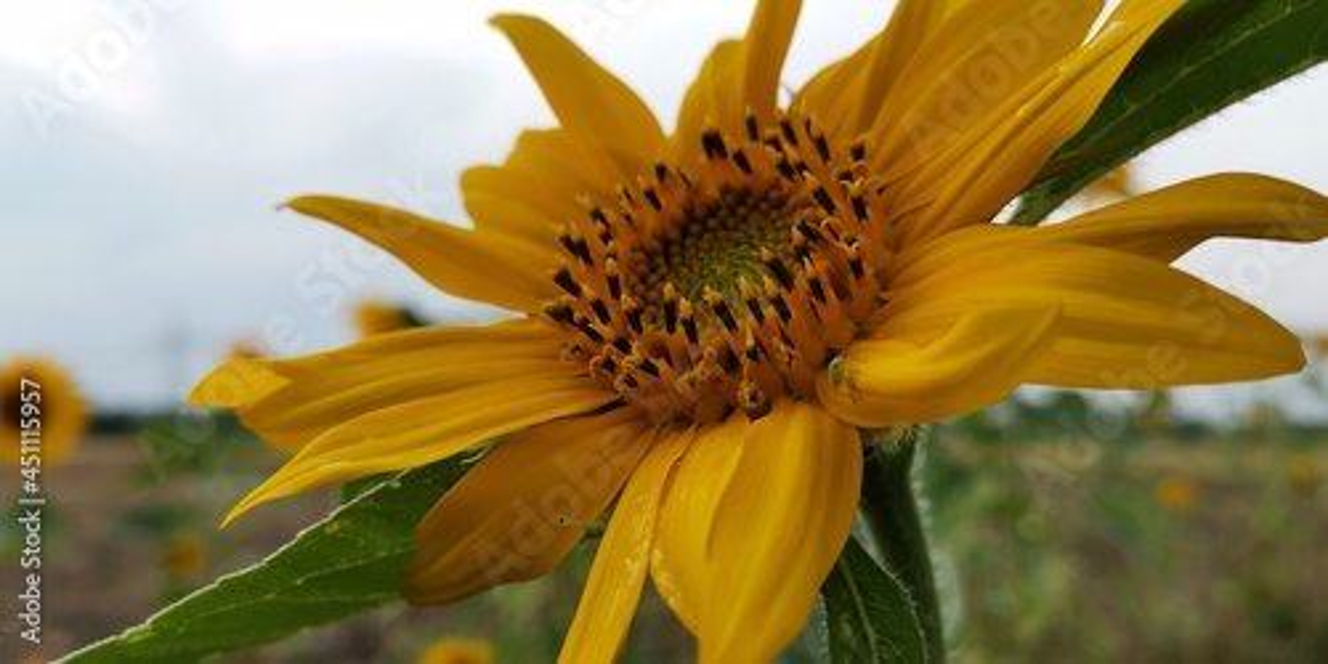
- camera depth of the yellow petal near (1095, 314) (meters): 0.23
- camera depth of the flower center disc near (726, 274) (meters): 0.29
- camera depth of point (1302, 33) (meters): 0.25
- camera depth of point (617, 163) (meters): 0.30
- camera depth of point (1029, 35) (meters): 0.27
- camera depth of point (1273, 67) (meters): 0.25
